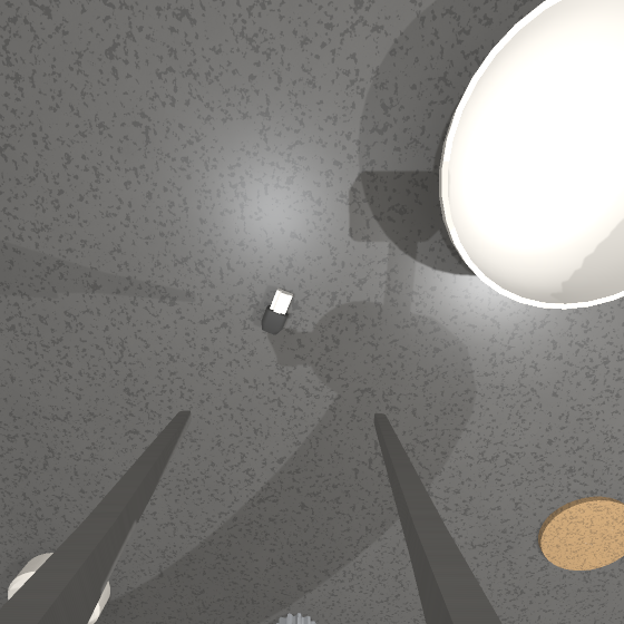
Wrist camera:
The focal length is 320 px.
[INFO] the bowl located at (543, 159) distance to camera: 0.199 metres
[INFO] viewer distance to the coaster located at (584, 534): 0.291 metres
[INFO] viewer distance to the point at (530, 373): 0.248 metres
